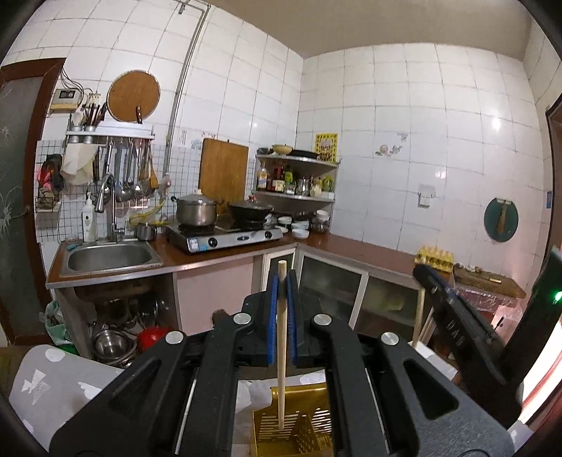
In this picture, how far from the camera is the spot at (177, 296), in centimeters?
Around 94 cm.

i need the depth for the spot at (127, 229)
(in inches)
43 in from the camera.

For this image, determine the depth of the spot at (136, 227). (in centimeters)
114 cm from the camera.

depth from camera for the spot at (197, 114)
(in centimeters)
About 136 cm.

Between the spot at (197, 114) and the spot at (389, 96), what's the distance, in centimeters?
Roughly 161 cm.

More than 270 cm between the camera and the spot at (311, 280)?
No

